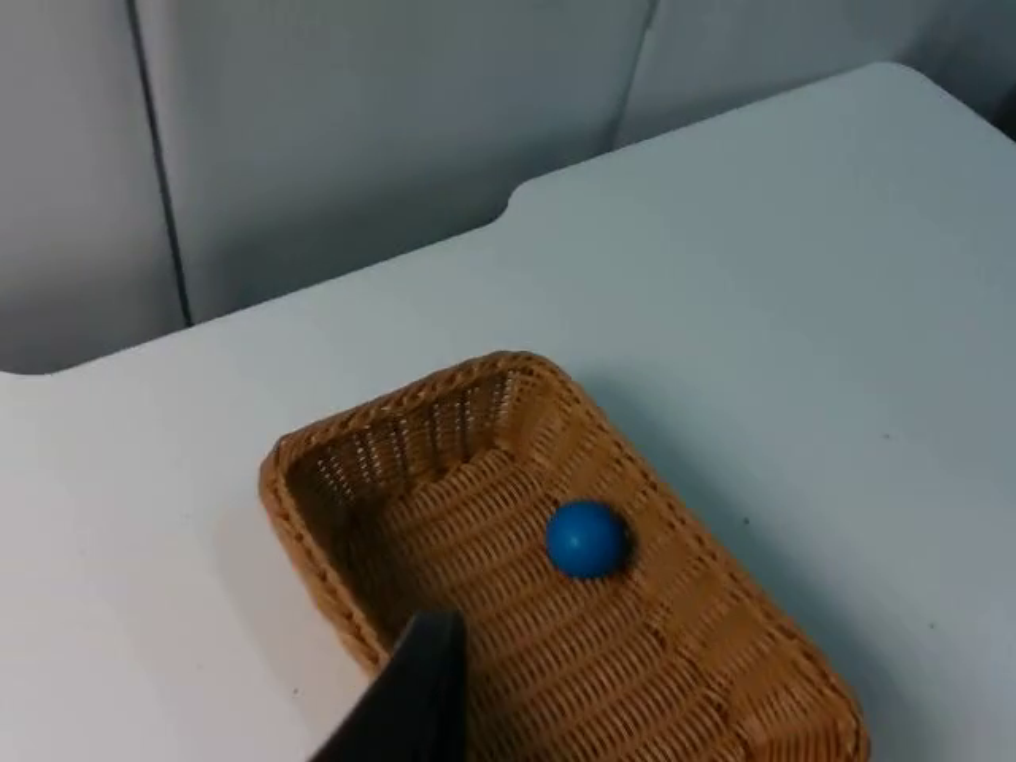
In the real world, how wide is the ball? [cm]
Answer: The ball: about 5.1 cm.
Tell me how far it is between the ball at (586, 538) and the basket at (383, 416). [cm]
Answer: Approximately 13.3 cm.
